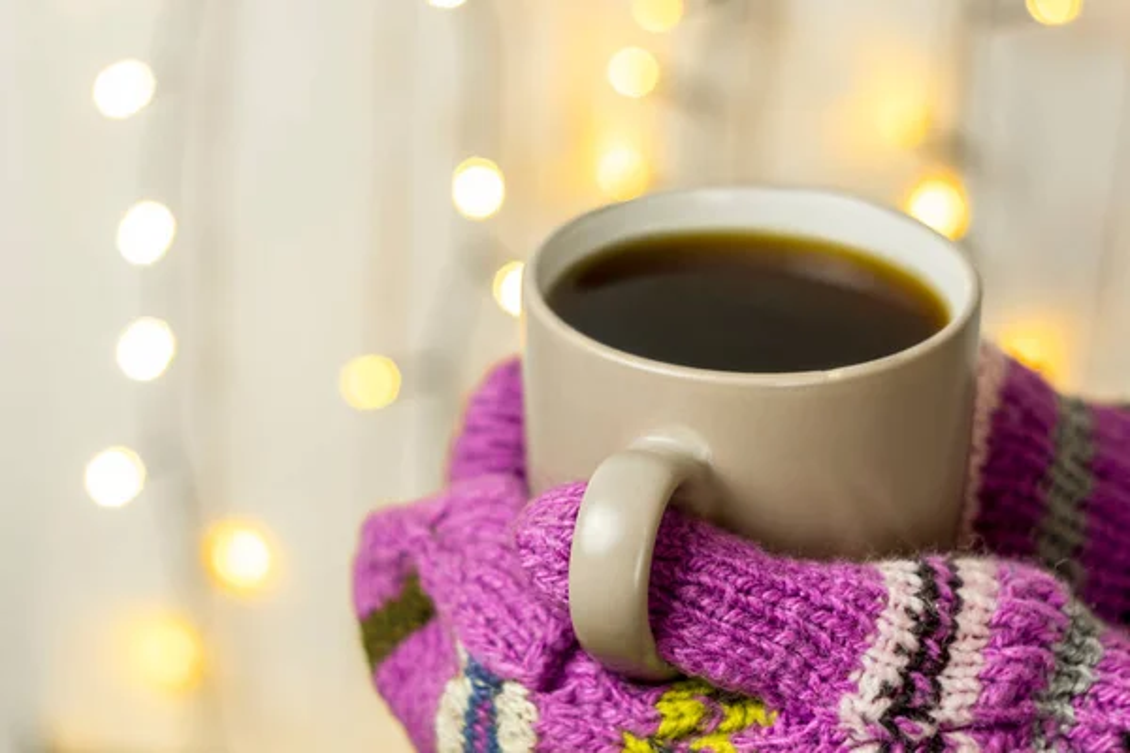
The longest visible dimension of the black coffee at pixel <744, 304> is 84 mm.
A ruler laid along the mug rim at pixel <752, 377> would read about 90 mm.
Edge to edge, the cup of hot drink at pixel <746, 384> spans 93 mm.
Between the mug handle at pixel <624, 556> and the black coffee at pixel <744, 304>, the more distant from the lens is the black coffee.
